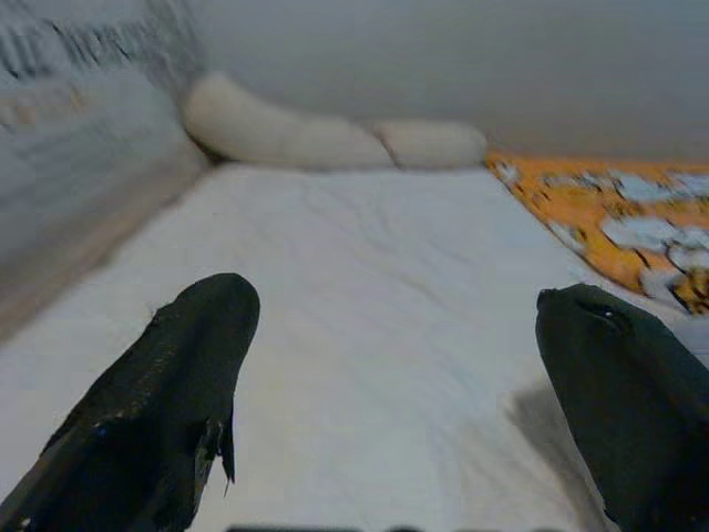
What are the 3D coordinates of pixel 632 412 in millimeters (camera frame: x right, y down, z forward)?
(42, 22, 70)

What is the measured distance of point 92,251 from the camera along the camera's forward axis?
26.03 inches

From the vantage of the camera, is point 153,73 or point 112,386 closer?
point 112,386

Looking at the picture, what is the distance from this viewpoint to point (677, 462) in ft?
0.202

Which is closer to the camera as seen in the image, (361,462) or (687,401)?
(687,401)

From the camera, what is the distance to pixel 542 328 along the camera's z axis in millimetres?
99

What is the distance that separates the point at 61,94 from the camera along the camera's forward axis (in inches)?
25.64

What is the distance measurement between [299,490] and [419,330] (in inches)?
9.71

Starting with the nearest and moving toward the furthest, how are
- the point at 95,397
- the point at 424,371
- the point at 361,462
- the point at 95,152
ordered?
the point at 95,397, the point at 361,462, the point at 424,371, the point at 95,152

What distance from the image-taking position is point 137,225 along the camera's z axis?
0.775 metres

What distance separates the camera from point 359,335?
52.7cm

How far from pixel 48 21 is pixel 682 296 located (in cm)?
94.3

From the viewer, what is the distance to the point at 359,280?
25.19 inches

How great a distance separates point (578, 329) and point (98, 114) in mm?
833

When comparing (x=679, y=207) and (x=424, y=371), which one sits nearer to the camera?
(x=424, y=371)

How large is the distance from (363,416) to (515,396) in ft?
0.503

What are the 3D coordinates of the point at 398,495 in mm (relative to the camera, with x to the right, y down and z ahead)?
(31, 175, 347)

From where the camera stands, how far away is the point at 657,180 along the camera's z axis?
1085 millimetres

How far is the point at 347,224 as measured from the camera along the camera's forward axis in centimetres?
81.9

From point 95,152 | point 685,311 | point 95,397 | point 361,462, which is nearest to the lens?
point 95,397

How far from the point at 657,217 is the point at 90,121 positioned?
1009 mm

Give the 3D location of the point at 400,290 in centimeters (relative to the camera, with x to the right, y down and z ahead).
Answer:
(5.7, 3.2, 61.9)

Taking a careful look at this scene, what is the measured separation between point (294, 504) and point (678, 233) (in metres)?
0.797
